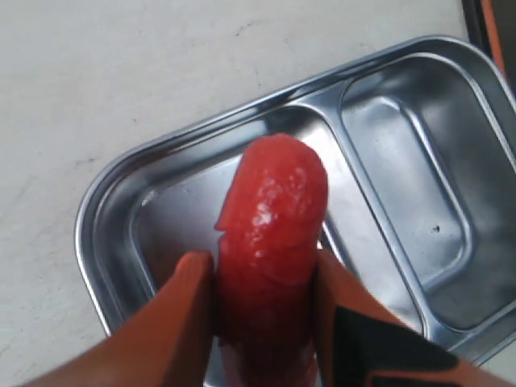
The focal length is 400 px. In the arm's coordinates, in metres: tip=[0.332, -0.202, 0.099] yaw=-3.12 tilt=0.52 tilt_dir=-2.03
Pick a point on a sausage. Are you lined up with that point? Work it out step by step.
Sausage: at (273, 193)
Spot straight below the gripper: (211, 249)
Offset right in the picture ~ -0.005 m (measured in the arm's xy plane; from this camera angle, the point appears right of the landing spot)
Offset up in the picture ~ 0.024 m
Picture right, in the arm's axes = (cos(yaw), sin(yaw)) = (cos(-3.12), sin(-3.12)) = (-1.000, -0.022)
Picture up, in the arm's axes = (-sin(yaw), cos(yaw)) = (0.022, -1.000)
Move = offset right * picture right + offset up * picture up = -0.005 * (-1.000, -0.022) + 0.024 * (0.022, -1.000) = (0.006, -0.024) m
Goal = tip + move = (0.332, -0.202) + (0.006, -0.024) = (0.338, -0.226) m
Length of the move = sqrt(0.006**2 + (-0.024)**2) = 0.025 m
Lined up (within 0.02 m)? 0.025 >= 0.02, so no
